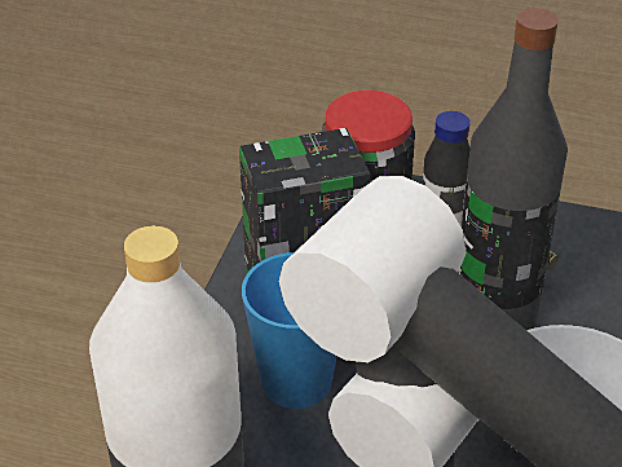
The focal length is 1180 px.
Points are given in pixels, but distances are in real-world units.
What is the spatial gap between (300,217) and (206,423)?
289 mm

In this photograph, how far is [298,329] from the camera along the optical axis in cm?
88.9

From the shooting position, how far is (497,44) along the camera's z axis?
2.92 m

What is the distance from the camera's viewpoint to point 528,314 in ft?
3.33

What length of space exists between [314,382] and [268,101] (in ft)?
6.04

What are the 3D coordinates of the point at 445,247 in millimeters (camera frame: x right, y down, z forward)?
(79, 8, 689)

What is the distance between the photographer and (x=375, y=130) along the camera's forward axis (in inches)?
40.34

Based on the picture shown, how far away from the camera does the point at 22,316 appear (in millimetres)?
2220

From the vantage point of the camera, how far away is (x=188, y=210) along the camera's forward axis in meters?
2.45

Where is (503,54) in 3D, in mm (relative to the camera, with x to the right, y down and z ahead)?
(472, -437, 2880)

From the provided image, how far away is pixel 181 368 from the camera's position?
0.68 meters

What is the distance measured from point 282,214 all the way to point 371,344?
0.30 meters

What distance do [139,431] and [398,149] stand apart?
422 mm

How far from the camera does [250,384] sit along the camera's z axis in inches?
38.94

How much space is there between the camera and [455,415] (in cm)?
71.6

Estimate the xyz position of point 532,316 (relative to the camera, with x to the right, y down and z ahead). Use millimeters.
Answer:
(192, 72, 1021)

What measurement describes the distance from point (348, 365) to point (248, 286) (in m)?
0.13
